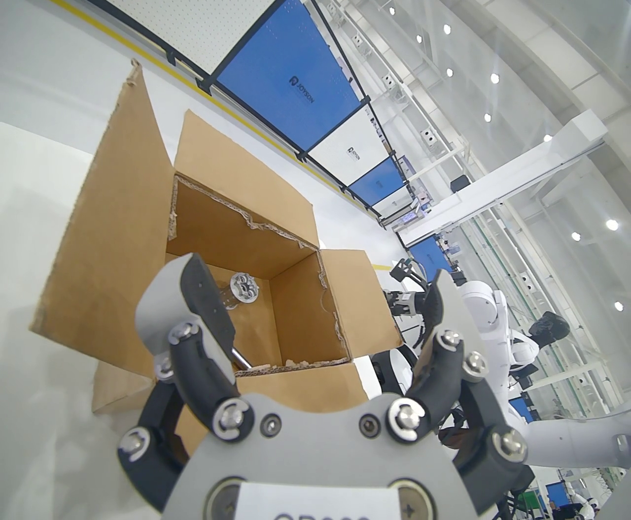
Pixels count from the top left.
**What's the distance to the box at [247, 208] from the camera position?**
35.7 centimeters

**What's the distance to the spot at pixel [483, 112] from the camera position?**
620.7 centimeters

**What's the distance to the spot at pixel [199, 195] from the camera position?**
29.8 centimeters

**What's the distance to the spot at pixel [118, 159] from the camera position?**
13.8 centimeters

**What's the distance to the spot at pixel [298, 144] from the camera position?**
300.3 centimeters

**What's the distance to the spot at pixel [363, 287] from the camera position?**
50.4 centimeters

